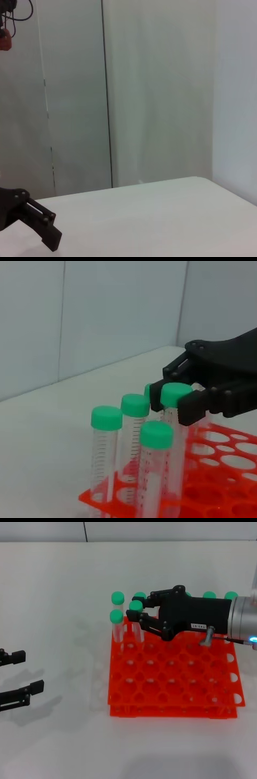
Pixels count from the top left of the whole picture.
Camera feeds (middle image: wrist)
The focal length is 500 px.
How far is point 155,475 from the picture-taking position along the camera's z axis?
31.9 cm

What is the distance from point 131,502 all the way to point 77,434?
0.718 feet

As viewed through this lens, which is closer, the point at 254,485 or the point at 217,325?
the point at 254,485

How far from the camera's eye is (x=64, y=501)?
0.437 meters

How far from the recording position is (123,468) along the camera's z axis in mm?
378

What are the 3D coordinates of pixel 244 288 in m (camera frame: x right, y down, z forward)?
(0.213, -0.187, 0.952)

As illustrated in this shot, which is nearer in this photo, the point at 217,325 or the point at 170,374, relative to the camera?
the point at 170,374

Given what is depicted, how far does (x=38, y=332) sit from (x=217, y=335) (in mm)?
437

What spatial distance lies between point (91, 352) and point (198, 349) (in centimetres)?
41.2

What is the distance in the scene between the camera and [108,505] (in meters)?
0.344

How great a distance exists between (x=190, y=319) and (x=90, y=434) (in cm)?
50.8

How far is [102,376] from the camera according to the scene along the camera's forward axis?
79.0 cm

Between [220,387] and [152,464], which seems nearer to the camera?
[152,464]

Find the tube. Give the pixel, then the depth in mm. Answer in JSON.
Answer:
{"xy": [173, 394], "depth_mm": 355}

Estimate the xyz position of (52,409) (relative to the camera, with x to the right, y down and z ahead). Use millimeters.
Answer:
(-97, 26, 637)

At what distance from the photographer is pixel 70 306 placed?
0.722m

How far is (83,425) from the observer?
0.600 meters

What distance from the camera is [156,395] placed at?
1.254ft
